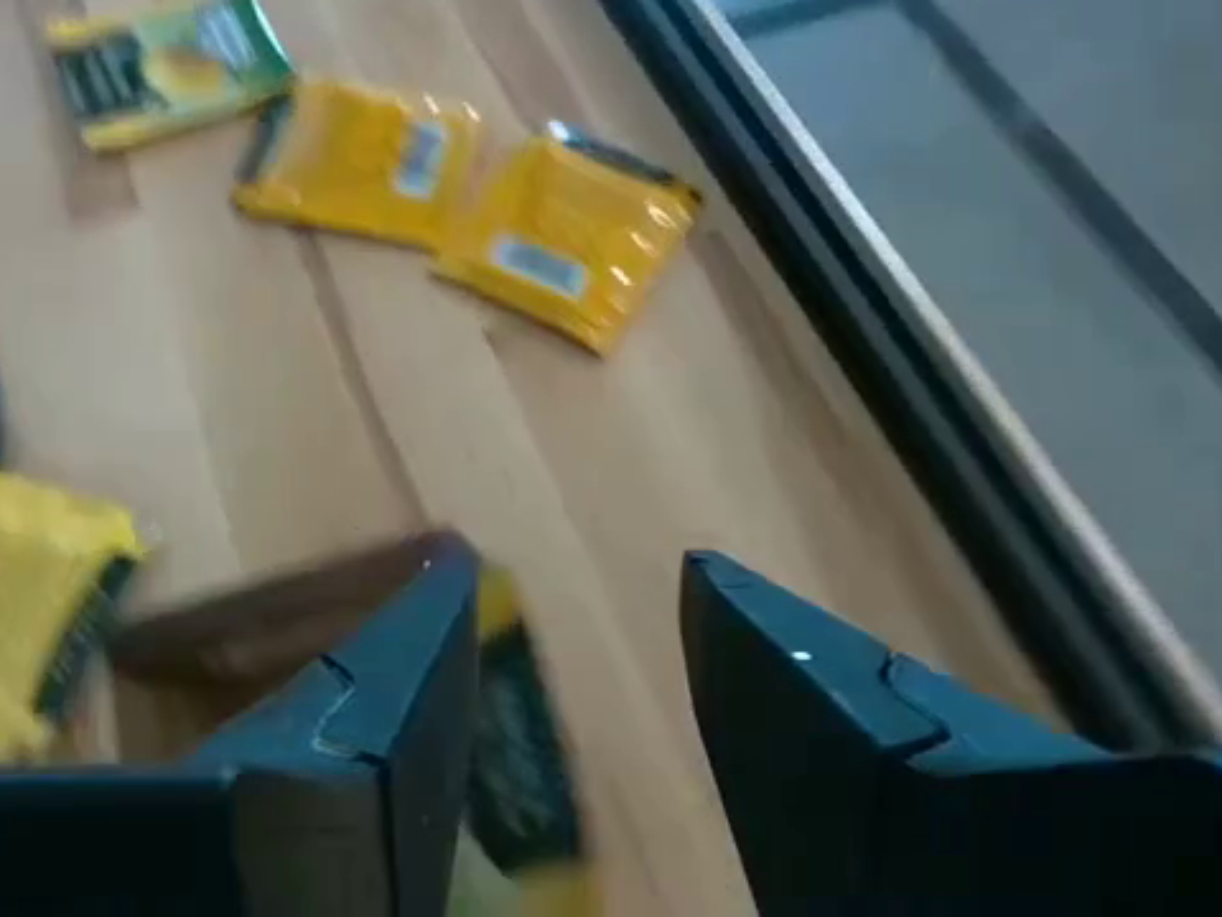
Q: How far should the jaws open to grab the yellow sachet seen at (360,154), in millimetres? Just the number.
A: 76
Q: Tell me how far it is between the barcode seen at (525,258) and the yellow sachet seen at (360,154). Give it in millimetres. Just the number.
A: 70
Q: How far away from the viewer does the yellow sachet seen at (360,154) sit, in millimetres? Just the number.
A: 278
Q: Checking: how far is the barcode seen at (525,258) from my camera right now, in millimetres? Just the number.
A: 261
